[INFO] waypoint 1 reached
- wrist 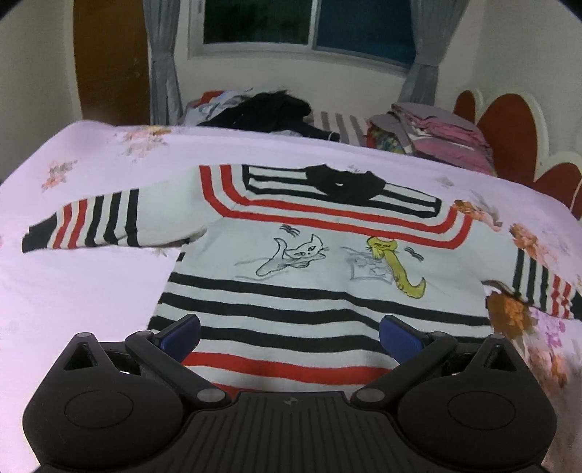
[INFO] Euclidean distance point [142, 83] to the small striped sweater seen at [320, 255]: 2.23 metres
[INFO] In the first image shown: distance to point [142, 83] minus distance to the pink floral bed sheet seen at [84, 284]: 1.33 metres
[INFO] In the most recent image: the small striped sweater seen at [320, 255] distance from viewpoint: 0.37 metres
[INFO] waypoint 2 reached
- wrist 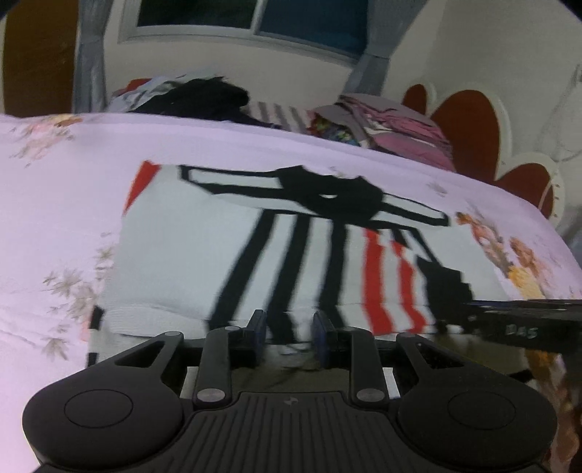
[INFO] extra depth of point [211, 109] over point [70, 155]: 0.68 metres
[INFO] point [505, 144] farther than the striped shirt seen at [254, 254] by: 0.68 metres
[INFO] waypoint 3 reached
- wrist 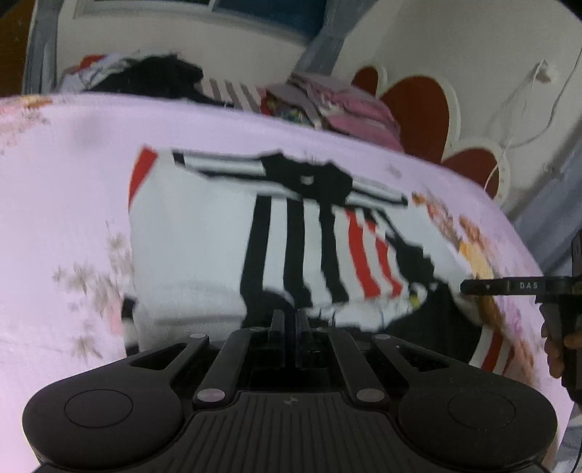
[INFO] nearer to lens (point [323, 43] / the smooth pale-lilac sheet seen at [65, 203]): the smooth pale-lilac sheet seen at [65, 203]
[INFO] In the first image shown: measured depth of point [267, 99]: 1.28 metres
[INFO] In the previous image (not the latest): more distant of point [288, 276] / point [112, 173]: point [112, 173]
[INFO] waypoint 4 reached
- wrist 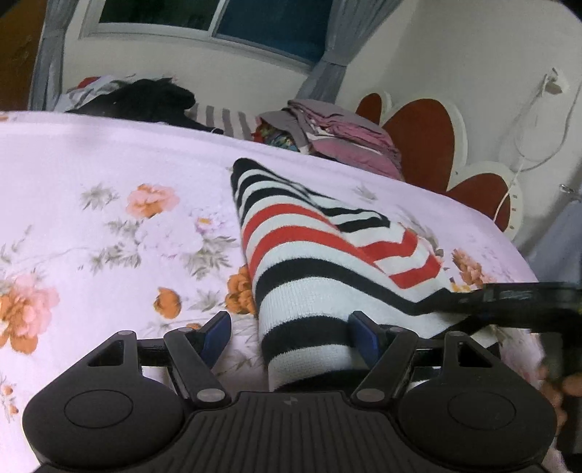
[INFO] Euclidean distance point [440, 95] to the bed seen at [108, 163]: 1.48 metres
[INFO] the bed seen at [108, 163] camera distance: 0.27 metres
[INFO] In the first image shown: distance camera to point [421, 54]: 1.36 metres
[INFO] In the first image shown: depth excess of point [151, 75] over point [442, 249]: 1.11 metres
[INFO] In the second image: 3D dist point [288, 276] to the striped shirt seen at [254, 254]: 0.04 metres
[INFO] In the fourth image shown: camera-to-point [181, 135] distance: 0.39 metres
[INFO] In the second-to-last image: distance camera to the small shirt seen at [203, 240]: 0.24 metres
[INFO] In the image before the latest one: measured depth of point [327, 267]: 0.26 metres
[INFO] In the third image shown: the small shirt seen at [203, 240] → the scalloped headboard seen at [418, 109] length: 1.53 metres
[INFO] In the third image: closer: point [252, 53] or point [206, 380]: point [206, 380]
